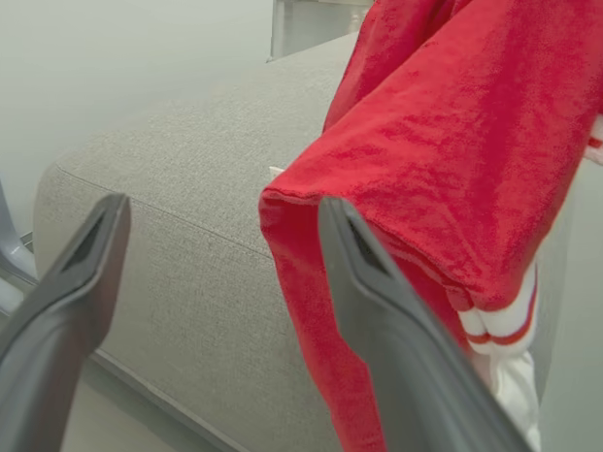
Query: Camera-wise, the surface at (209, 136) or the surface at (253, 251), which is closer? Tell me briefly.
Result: Should be the surface at (253, 251).
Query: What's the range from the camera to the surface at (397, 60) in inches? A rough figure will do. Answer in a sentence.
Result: I'd say 8 inches.
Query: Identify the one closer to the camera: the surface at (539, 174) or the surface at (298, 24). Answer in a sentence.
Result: The surface at (539, 174) is nearer the lens.
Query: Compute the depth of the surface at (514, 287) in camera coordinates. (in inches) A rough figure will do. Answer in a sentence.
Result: I'd estimate 7 inches.
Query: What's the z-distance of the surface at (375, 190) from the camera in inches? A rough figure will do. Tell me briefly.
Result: Looks like 7 inches.
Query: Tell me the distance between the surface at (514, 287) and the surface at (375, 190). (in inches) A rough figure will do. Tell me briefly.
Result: Just about 2 inches.
